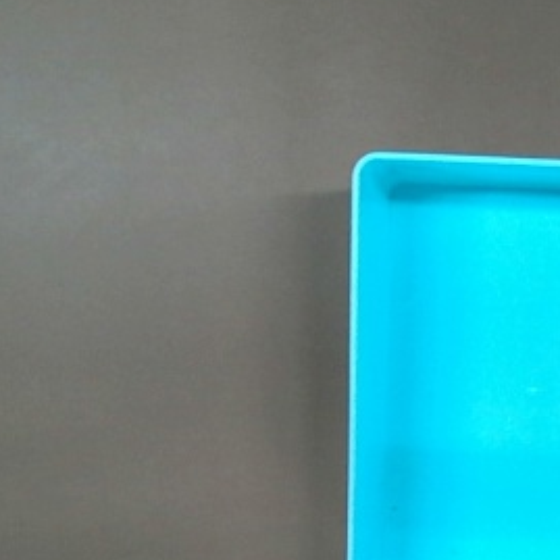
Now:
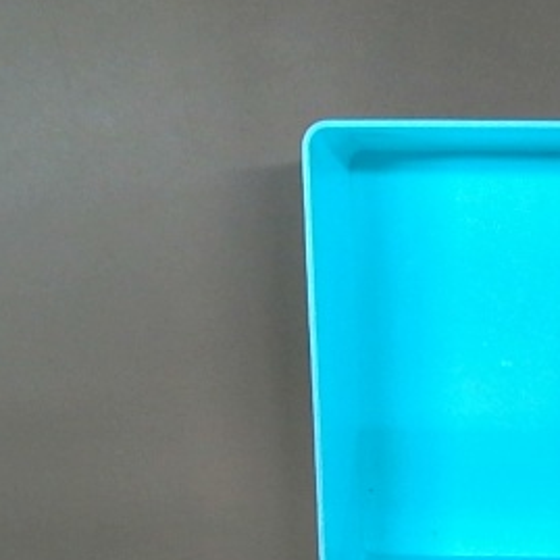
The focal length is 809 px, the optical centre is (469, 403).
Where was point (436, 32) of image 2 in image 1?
[478, 75]
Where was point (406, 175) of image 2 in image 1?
[444, 208]
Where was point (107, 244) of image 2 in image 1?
[153, 262]
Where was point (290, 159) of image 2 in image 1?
[333, 187]
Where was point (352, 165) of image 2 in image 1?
[393, 195]
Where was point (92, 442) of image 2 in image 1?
[126, 452]
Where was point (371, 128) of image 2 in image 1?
[420, 161]
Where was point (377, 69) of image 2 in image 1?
[421, 107]
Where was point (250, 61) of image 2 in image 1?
[301, 95]
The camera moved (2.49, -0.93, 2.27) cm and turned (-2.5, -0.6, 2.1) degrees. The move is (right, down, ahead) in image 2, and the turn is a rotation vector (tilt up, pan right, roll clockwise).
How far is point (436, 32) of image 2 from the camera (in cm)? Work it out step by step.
In image 1: (478, 75)
Lens distortion: small
With the camera's turn undone = (478, 75) rotated by (2.5, 0.6, -2.1) degrees = (474, 33)
Disparity in x = 474 − 436 = 38 px
Pixels from centre = 474 − 469 = 5 px
Depth = (focal length × move right − pixels from centre × move ahead) ÷ disparity = (809 × 2.49 − 5 × 2.27) ÷ 38 = (2014.41 − 11.35) ÷ 38 = 2003.06 ÷ 38 = 52.7 cm
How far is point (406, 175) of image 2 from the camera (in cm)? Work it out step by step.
In image 1: (444, 208)
Lens distortion: small
With the camera's turn undone = (444, 208) rotated by (2.5, 0.6, -2.1) degrees = (444, 171)
Disparity in x = 444 − 406 = 38 px
Pixels from centre = 444 − 469 = -25 px
Depth = (focal length × move right − pixels from centre × move ahead) ÷ disparity = (809 × 2.49 − (-25) × 2.27) ÷ 38 = (2014.41 − (-56.75)) ÷ 38 = 2071.16 ÷ 38 = 54.5 cm
